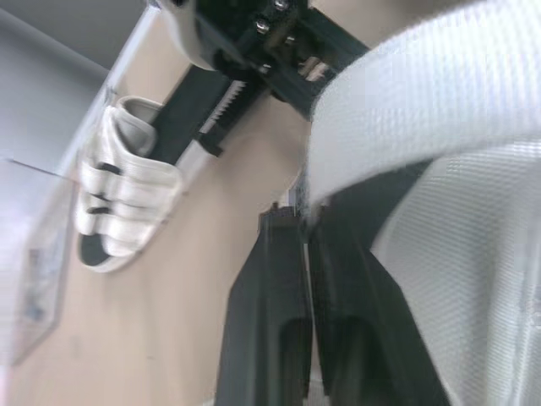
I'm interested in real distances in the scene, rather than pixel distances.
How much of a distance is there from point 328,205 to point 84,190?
28.1cm

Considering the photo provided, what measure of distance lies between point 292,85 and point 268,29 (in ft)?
0.09

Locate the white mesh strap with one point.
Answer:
(423, 109)

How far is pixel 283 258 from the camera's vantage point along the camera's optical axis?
66 millimetres

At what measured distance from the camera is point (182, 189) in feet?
1.00

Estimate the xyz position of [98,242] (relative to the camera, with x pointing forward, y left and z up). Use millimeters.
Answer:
(332, 177, -42)

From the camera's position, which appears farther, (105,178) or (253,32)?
(105,178)

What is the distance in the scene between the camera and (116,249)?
1.024ft

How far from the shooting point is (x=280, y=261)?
6.5cm

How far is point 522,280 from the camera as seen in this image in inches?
3.40

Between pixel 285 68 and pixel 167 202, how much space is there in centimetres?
20.3

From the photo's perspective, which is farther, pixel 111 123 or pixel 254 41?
pixel 111 123

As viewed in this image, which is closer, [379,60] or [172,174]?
[379,60]

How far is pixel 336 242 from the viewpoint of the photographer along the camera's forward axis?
6.8 cm

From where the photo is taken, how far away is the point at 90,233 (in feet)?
0.99

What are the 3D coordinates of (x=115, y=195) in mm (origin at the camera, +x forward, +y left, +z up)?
(286, 137, 5)

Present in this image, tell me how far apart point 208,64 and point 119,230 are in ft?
0.64

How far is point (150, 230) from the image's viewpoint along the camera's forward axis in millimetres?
314
